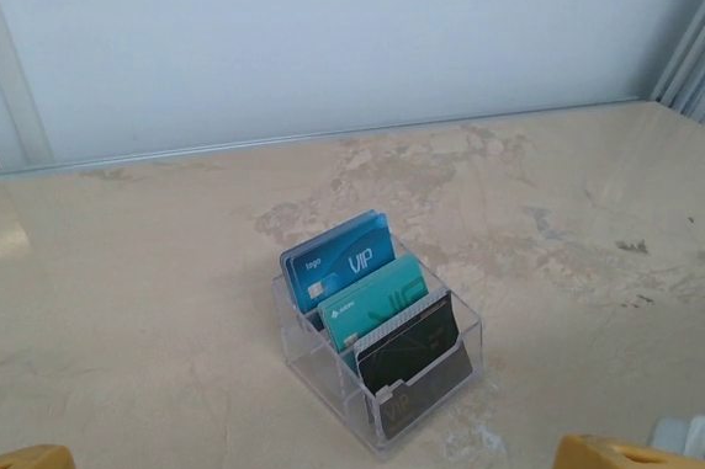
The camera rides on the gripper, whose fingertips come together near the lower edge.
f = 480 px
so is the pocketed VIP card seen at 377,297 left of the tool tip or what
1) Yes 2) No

2

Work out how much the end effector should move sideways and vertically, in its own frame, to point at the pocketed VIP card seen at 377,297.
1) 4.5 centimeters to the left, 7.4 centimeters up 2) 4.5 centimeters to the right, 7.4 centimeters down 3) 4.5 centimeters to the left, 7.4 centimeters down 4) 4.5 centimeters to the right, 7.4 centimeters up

2

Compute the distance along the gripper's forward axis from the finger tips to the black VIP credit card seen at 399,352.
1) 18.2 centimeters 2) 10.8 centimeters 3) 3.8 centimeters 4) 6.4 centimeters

1

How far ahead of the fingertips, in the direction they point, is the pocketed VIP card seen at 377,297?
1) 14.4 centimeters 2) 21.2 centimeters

2

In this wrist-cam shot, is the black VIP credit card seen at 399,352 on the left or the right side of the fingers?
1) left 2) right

2

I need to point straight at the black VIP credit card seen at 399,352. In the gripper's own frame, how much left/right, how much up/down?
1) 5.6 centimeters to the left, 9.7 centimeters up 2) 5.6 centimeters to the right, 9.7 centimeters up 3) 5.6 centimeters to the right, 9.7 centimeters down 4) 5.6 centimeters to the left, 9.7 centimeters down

3

